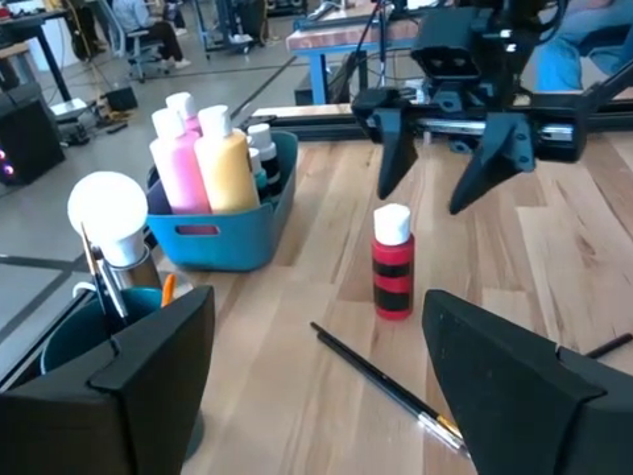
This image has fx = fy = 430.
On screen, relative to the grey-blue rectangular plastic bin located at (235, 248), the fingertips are lower.
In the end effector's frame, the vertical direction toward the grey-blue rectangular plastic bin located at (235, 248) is down.
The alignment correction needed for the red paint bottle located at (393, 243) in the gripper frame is 7.2cm right and 5.6cm down.
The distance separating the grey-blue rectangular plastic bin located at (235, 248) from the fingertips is 32.3cm.
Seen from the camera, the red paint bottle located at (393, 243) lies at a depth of 32.2cm.
